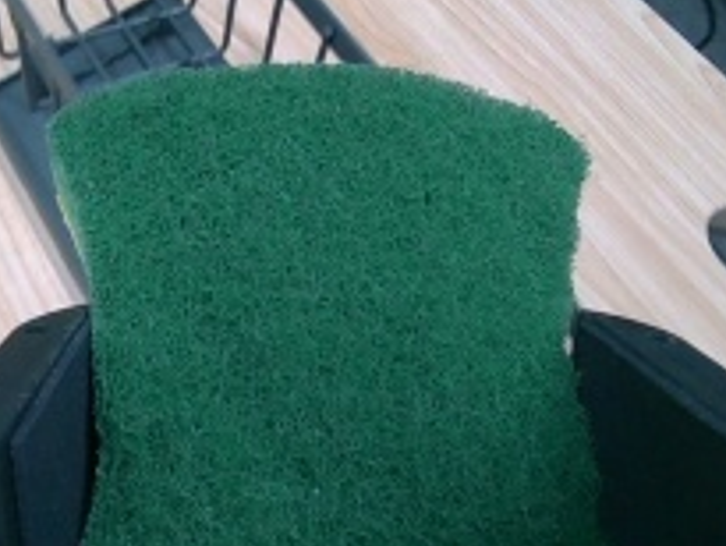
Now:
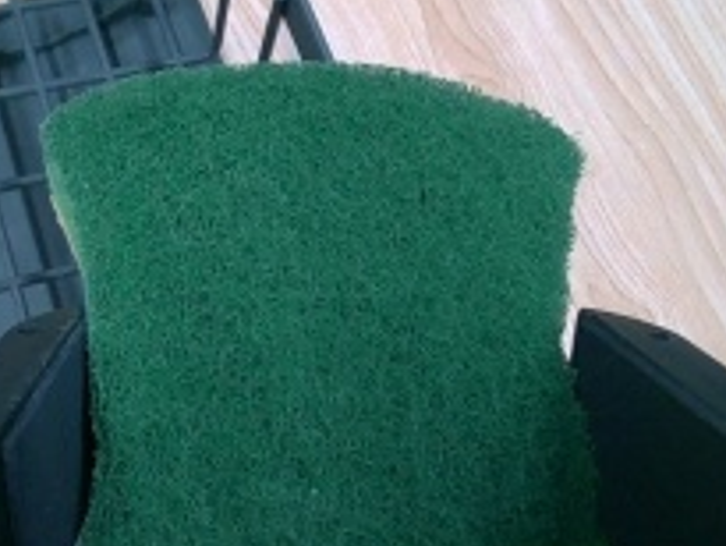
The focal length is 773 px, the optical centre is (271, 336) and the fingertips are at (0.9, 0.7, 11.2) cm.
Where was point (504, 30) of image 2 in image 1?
[412, 31]
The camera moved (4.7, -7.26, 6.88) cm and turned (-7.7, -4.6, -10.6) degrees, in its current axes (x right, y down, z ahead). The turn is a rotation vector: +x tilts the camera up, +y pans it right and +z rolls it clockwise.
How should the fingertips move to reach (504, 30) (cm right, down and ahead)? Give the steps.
Match in image 1: (412, 31)
Lens distortion: small
Without the rotation = (412, 31) rotated by (7.7, 4.6, 10.6) degrees = (557, -64)
Parallax in y = -64 - 30 = -94 px
Pixels from centre = -64 - 336 = -400 px
Depth = (focal length * move down - pixels from centre * move ahead) / parallax = (773 * (-7.26) - (-400) * 6.88) / (-94) = (-5611.98 - (-2752)) / (-94) = -2859.98 / (-94) = 30.4 cm
Right of the camera = (x - centre x) * depth / focal length = (504 - 271) * 30.4 / 773 = 9.2 cm
Down from the camera = (y - centre y) * depth / focal length = (30 - 336) * 30.4 / 773 = -12.0 cm
From the fingertips = (right, down, depth) - fingertips = (9.2, -12.0, 30.4) - (0.9, 0.7, 11.2) = (8.3, -12.7, 19.2) cm
Would closing now pinch that exact spot? no
